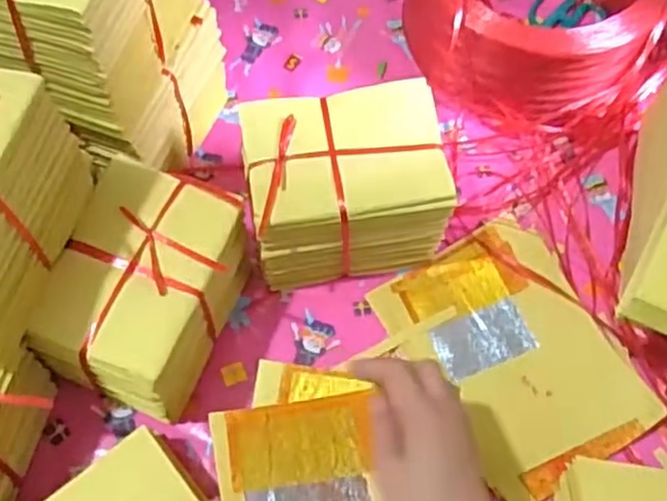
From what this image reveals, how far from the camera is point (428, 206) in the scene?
0.57 metres

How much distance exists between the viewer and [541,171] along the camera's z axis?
2.385 ft

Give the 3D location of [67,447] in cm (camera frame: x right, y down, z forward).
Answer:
(-22.8, 16.9, 60.5)

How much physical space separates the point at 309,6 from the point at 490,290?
39.7cm

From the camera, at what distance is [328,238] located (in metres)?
0.58

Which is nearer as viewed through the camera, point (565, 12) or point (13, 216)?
point (13, 216)

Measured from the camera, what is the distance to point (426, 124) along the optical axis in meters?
0.60

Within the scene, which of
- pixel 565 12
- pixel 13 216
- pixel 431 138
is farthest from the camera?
pixel 565 12

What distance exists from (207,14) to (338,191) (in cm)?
22.1

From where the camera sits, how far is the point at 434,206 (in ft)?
1.89

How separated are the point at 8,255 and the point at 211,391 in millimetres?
231

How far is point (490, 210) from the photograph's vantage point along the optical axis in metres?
0.70

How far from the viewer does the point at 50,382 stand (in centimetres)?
59.5

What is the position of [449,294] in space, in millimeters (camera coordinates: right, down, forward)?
(109, 41, 663)

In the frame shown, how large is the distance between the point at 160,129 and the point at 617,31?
44.7cm

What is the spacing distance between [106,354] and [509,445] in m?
0.34

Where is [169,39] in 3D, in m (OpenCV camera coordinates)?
(-0.140, -0.181, 0.602)

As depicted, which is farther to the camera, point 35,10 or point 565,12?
point 565,12

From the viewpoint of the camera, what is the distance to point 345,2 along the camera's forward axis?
0.83 m

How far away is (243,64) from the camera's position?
785 mm

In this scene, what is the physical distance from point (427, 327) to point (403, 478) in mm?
247

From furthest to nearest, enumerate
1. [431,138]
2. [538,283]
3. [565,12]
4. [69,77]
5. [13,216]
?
1. [565,12]
2. [538,283]
3. [431,138]
4. [69,77]
5. [13,216]

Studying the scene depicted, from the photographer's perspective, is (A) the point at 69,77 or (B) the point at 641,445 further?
(B) the point at 641,445
